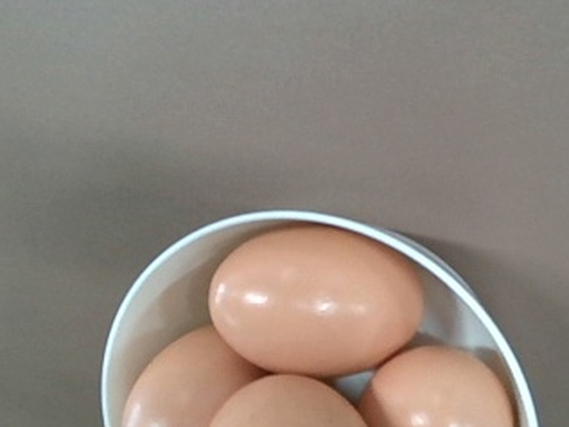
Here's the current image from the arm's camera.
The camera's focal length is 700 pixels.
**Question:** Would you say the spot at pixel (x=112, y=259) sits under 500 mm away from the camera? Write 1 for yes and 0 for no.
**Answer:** 1

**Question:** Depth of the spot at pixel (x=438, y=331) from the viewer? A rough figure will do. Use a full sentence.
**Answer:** The camera sees the spot at pixel (x=438, y=331) at a depth of 190 mm.

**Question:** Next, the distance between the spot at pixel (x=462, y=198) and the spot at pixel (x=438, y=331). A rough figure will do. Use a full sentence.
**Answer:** The segment joining the spot at pixel (x=462, y=198) and the spot at pixel (x=438, y=331) has a length of 39 mm.

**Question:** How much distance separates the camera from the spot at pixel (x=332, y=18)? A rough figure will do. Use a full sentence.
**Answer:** Seen from the camera, the spot at pixel (x=332, y=18) lies at a depth of 203 mm.

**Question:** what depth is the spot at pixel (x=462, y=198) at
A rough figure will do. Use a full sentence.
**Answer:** From the viewpoint of this photo, the spot at pixel (x=462, y=198) is 199 mm away.

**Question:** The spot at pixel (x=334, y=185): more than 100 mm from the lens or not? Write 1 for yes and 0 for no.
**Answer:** 1

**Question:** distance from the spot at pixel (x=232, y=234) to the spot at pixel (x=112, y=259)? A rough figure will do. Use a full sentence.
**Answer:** Between the spot at pixel (x=232, y=234) and the spot at pixel (x=112, y=259), the distance is 75 mm.

